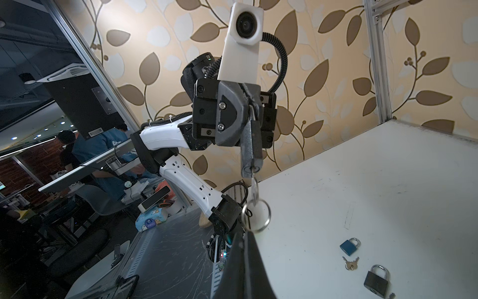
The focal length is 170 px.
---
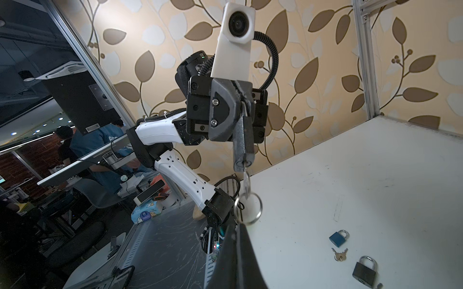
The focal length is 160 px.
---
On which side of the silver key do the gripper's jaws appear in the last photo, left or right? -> left
